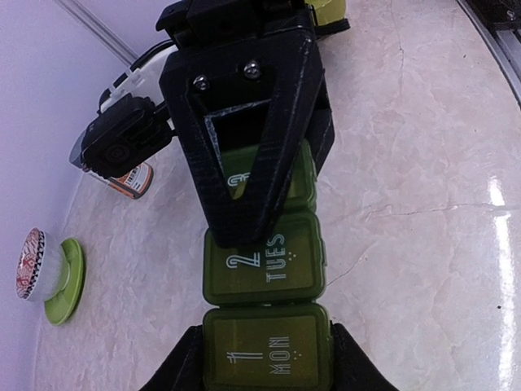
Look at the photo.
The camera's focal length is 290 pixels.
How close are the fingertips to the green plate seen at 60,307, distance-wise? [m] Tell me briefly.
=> 0.442 meters from the fingertips.
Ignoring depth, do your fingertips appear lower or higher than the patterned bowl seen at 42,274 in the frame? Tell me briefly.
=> The fingertips are lower in the frame.
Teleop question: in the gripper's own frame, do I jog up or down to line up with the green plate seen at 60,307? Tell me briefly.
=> Go down.
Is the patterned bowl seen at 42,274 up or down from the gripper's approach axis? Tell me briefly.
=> The gripper should go down.
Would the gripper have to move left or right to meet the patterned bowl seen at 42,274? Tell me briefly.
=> Left!
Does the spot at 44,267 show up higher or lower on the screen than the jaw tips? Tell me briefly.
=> The spot at 44,267 is higher in the picture.
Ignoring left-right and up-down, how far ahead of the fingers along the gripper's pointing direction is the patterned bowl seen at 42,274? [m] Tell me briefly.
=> About 0.179 meters.
